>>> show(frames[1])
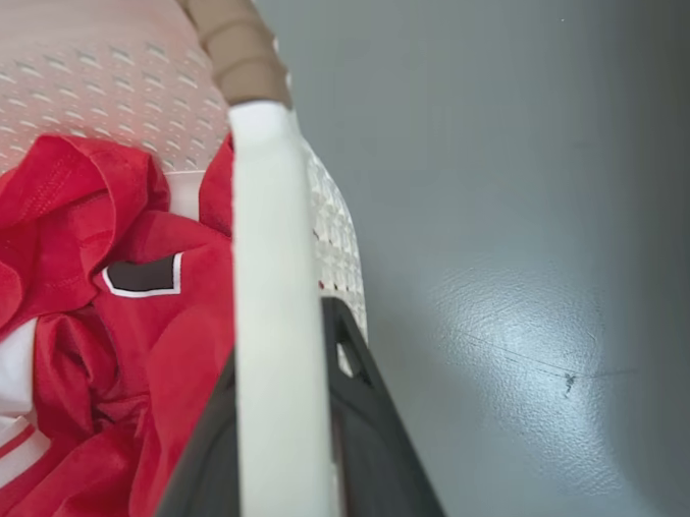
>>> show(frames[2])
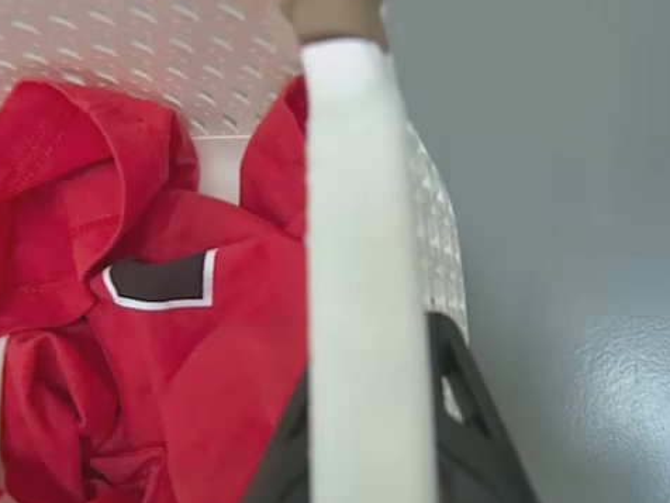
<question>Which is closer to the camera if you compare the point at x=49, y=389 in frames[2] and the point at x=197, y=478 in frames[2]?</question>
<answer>The point at x=197, y=478 in frames[2]</answer>
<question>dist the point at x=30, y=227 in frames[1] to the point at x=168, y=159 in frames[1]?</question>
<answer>6.4 centimetres</answer>
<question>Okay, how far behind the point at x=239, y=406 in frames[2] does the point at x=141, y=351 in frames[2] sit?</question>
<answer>3.7 centimetres</answer>
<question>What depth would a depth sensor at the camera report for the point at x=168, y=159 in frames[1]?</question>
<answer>20.5 centimetres</answer>
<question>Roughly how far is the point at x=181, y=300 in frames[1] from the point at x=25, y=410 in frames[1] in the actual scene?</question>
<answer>8.0 centimetres</answer>
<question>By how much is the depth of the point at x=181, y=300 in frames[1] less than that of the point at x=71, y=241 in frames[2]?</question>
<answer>3.3 centimetres</answer>
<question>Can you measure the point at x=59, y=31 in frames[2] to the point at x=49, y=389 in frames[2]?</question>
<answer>10.0 centimetres</answer>
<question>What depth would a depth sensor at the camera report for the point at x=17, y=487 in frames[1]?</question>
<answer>16.0 centimetres</answer>
